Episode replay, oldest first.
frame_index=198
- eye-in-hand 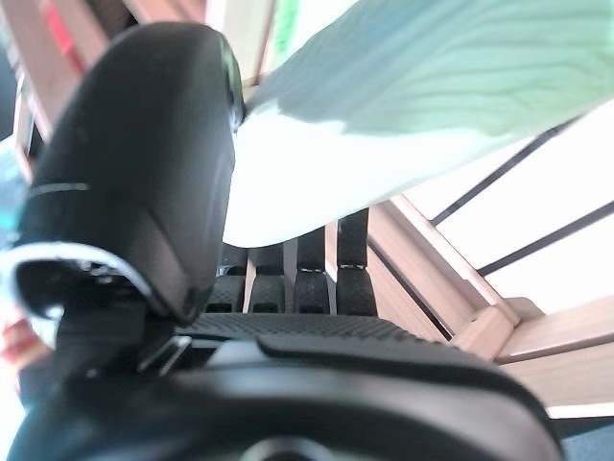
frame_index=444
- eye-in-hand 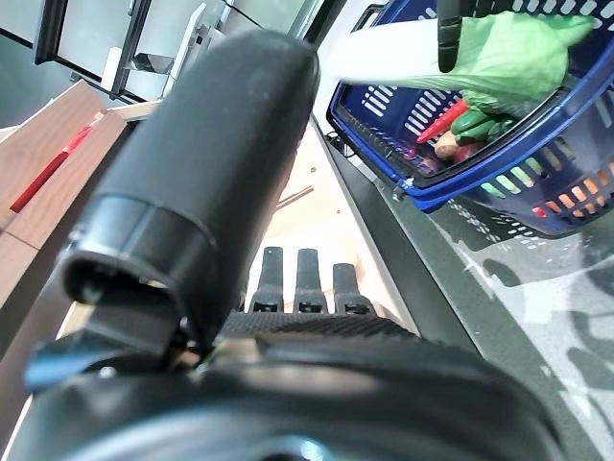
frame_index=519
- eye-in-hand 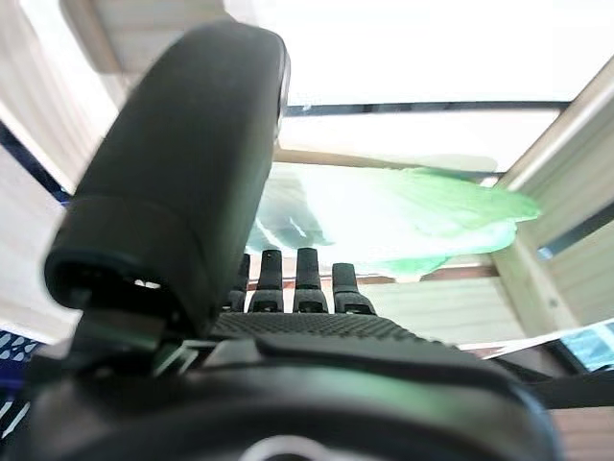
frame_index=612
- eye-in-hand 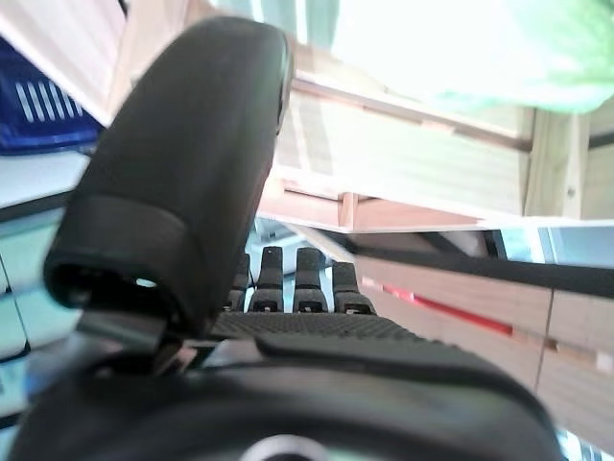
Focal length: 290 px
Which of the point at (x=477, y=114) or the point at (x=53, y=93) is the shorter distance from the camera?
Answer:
the point at (x=477, y=114)
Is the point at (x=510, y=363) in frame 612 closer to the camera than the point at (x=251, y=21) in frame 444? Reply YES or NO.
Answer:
YES
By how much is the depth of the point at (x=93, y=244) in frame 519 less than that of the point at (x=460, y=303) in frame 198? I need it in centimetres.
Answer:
27.3 centimeters
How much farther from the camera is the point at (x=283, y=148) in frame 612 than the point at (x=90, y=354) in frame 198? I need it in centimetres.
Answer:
18.6 centimeters
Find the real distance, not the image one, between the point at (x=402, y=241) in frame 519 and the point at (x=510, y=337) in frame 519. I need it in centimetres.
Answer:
16.7 centimeters
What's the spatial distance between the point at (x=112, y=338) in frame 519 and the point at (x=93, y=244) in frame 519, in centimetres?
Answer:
1.7 centimeters
